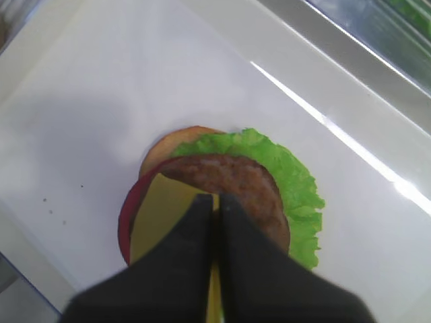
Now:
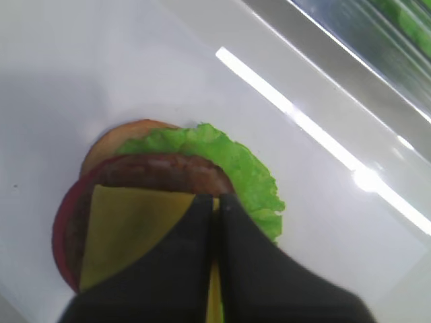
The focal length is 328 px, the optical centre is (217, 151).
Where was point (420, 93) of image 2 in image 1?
out of view
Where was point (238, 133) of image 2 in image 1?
[278, 137]
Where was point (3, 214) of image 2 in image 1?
[71, 210]
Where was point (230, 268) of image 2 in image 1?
on the gripper
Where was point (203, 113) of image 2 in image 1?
[246, 120]
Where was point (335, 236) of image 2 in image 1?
[373, 234]
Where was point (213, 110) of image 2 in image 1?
[255, 117]
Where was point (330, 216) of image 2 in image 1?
[368, 215]
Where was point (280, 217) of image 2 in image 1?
[320, 214]
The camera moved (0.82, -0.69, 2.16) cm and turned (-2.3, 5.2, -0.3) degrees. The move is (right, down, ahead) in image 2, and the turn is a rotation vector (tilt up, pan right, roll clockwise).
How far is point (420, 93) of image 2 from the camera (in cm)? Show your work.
Match in image 1: out of view, so can't triangulate
Depth ~ 17.6 cm
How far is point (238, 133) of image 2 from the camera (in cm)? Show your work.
Match in image 1: (278, 137)
Lens distortion: small
With the camera's turn undone = (278, 137) rotated by (2.3, -5.2, 0.3) degrees = (248, 124)
Disparity in x = 248 - 238 = 10 px
Pixels from centre = 248 - 217 = 31 px
Depth = (focal length * move right - pixels from centre * move ahead) / disparity = (328 * 0.82 - 31 * 2.16) / 10 = (268.96 - 66.96) / 10 = 202 / 10 = 20.2 cm
